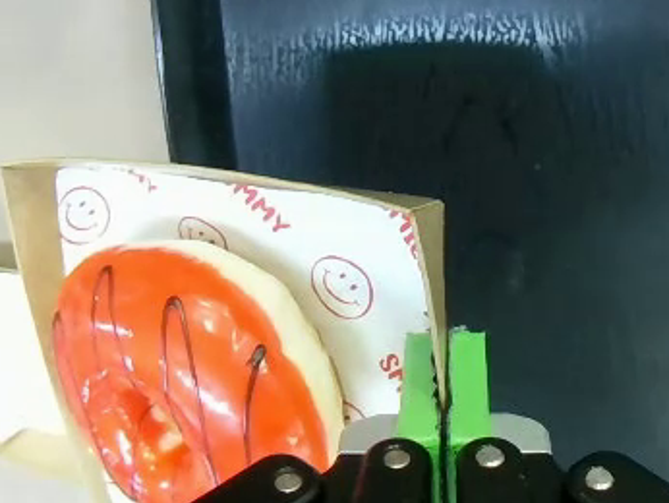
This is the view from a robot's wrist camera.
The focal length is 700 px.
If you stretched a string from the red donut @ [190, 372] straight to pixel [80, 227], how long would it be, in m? Around 0.059 meters.
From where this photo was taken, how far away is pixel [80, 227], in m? Around 0.185 meters.
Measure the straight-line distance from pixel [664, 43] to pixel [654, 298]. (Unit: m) Around 0.104 meters.
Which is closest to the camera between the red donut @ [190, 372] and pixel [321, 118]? The red donut @ [190, 372].
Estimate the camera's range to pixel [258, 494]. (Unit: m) Around 0.102 meters.
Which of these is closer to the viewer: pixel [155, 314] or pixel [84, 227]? Pixel [155, 314].
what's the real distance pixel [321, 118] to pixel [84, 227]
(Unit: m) Around 0.129 meters.
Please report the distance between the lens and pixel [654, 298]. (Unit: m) Around 0.265 meters.
